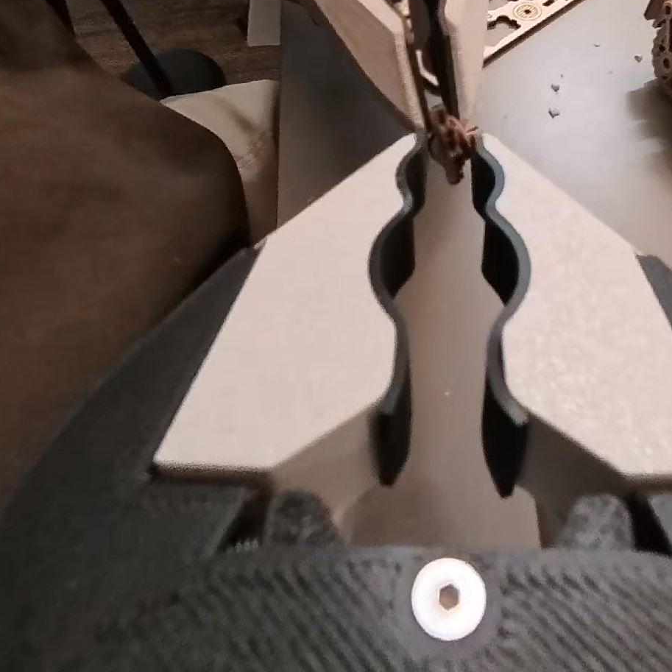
What's the range from the camera to the surface at (x=48, y=146)? A rough figure will do.
=> 0.25 meters.
Under 0.2 meters from the camera, the surface at (x=57, y=608)? Answer yes or no.
=> Yes.
Report the depth value at the surface at (x=464, y=498). A rough figure will do.
=> 0.19 meters.
Please identify which of the surface at (x=224, y=91) and the surface at (x=239, y=345) is nearest the camera.
=> The surface at (x=239, y=345).
